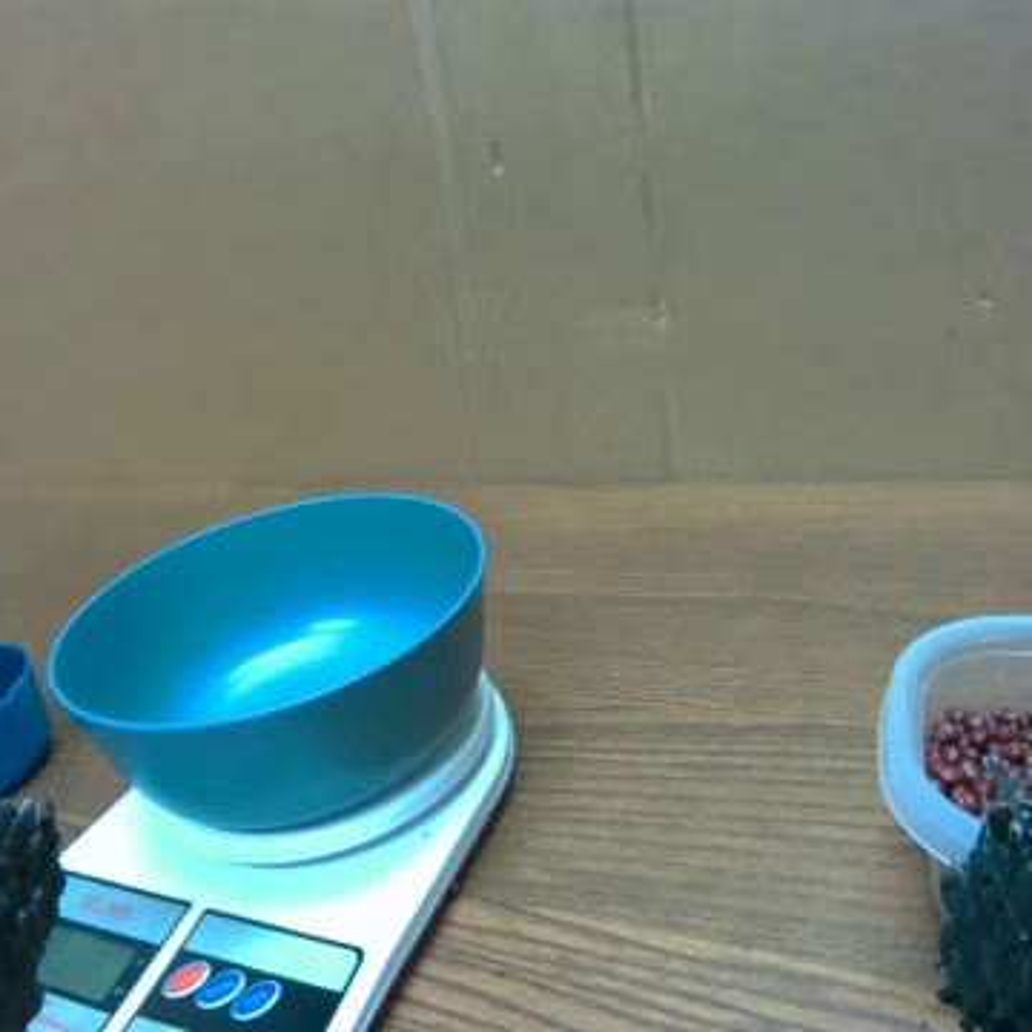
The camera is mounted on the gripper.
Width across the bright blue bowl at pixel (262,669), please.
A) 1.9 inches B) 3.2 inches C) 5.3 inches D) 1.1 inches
C) 5.3 inches
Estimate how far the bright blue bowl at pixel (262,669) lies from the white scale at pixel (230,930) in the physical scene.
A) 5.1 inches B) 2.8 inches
A) 5.1 inches
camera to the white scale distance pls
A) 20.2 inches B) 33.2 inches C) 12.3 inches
C) 12.3 inches
